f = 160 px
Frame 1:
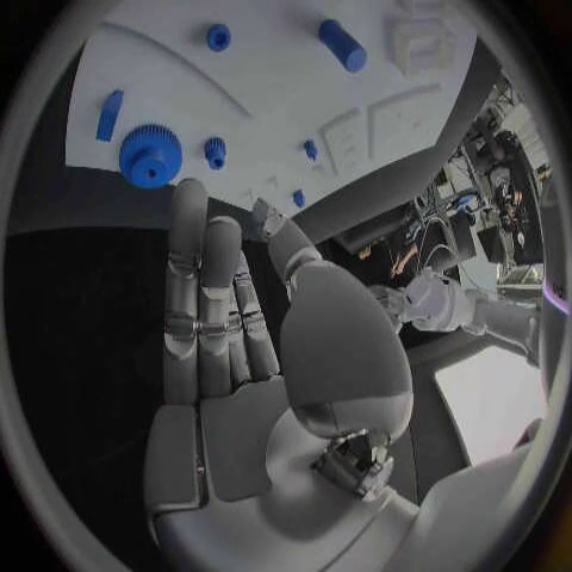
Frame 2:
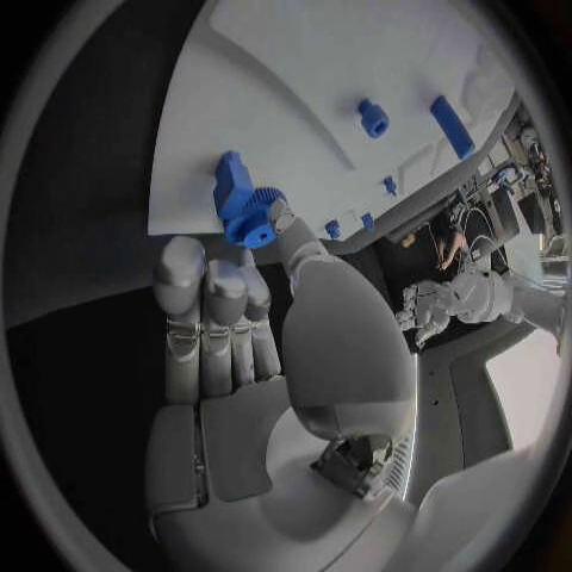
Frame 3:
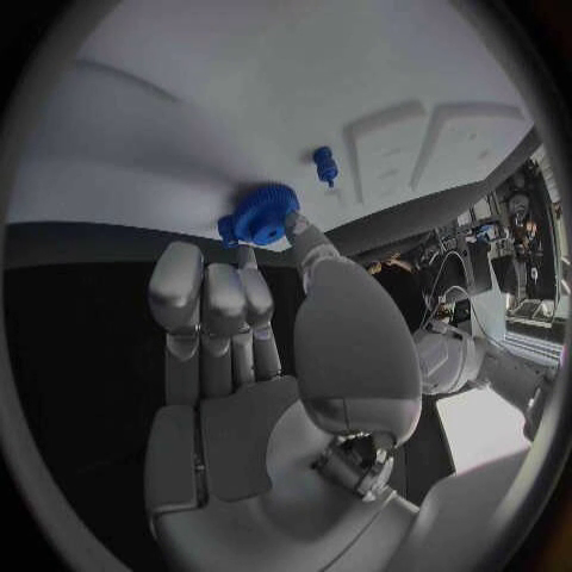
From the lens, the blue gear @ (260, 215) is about 0.123 meters away.
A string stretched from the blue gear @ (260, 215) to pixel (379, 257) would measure 1.473 meters.
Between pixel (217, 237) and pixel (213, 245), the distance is 0.033 meters.
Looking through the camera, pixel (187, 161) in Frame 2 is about 0.067 meters away.
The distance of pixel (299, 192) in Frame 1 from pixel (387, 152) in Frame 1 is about 0.170 meters.
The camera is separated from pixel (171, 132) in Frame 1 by 0.092 meters.
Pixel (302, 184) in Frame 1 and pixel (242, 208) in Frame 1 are 0.109 meters apart.
